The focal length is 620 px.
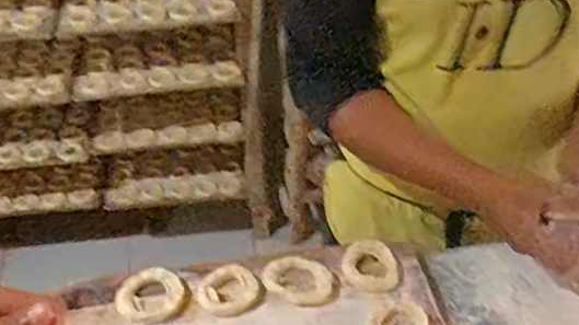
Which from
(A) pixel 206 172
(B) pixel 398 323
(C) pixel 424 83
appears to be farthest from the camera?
(A) pixel 206 172

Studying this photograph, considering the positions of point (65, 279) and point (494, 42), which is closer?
point (494, 42)

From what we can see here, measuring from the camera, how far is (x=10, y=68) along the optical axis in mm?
1584

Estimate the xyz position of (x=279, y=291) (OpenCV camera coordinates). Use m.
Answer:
(-0.011, 0.139, 0.654)

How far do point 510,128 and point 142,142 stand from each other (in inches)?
46.33

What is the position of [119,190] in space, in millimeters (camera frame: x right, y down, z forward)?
(-496, 84, 1788)

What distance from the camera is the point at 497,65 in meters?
0.708

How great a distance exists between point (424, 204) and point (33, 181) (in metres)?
1.305

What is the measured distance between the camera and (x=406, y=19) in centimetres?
68.8

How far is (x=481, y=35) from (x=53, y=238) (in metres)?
1.704

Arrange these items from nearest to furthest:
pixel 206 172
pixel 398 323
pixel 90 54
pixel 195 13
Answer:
pixel 398 323, pixel 195 13, pixel 90 54, pixel 206 172

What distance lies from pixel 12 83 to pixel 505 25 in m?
1.234

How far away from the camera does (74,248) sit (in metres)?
2.056

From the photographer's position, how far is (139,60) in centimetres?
157.2

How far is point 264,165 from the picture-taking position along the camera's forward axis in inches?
70.03

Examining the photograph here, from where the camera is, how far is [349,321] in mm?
629

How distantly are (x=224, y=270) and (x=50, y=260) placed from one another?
61.02 inches

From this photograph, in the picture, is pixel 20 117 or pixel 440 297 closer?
pixel 440 297

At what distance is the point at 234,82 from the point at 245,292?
1027 millimetres

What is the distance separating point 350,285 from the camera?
669 mm

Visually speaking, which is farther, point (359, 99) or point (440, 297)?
point (359, 99)

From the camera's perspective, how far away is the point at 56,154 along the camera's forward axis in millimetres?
1622

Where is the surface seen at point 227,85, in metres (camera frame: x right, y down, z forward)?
(-0.160, -0.194, 1.593)
